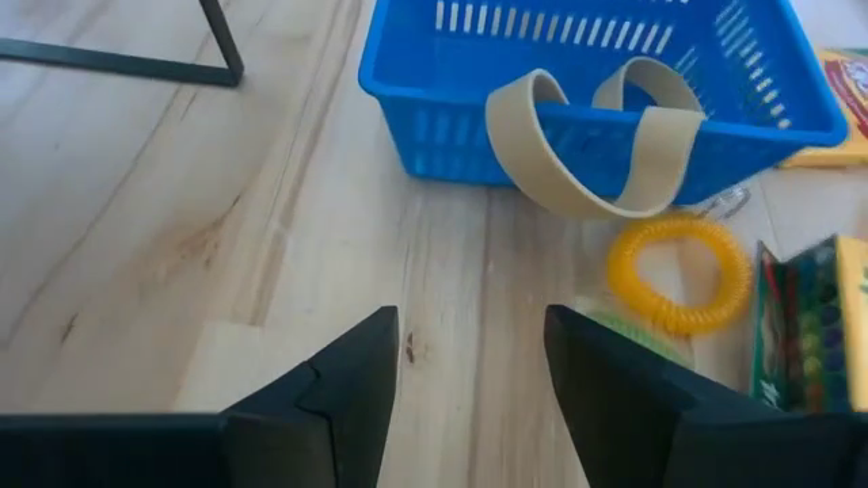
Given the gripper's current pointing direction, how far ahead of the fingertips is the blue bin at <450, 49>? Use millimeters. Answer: 150 millimeters.
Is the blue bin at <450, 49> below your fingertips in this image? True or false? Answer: False.
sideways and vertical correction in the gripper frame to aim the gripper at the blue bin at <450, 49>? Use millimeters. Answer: Left 3 millimeters, up 75 millimeters.
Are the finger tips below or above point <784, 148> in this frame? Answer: Below.
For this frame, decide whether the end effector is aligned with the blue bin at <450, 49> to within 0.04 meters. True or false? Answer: False.
